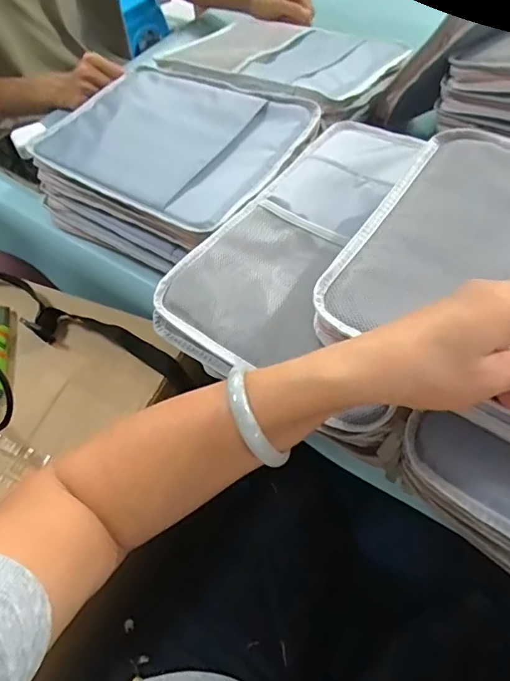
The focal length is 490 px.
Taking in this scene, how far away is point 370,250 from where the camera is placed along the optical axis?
14.64 inches

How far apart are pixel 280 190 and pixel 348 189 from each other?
0.214ft

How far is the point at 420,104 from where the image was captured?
1.932 feet

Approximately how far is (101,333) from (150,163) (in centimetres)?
20.6

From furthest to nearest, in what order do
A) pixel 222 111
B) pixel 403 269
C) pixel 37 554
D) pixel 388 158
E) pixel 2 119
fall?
pixel 2 119 > pixel 222 111 > pixel 388 158 > pixel 403 269 > pixel 37 554

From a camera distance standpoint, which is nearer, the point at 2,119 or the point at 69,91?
the point at 69,91

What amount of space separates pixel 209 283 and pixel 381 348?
203 mm

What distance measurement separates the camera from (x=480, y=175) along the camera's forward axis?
0.384m

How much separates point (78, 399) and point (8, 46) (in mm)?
727

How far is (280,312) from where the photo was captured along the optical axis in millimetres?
402

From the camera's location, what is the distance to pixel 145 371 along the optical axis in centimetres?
55.6

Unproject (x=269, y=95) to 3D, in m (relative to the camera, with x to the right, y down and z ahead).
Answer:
(0.018, -0.296, 0.593)

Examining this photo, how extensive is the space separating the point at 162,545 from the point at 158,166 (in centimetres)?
43.8

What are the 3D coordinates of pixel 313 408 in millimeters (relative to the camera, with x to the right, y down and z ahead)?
(32, 38, 273)

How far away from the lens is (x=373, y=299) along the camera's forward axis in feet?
1.151

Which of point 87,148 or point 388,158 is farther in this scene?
point 87,148

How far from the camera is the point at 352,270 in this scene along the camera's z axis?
364 millimetres

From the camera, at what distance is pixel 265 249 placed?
1.461 feet

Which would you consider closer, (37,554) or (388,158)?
(37,554)

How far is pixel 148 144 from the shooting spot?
1.853 feet

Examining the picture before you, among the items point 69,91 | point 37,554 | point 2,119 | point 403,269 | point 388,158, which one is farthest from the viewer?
point 2,119

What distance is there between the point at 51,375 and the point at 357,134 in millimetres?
433

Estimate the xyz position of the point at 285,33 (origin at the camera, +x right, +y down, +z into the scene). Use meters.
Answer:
(0.043, -0.438, 0.699)
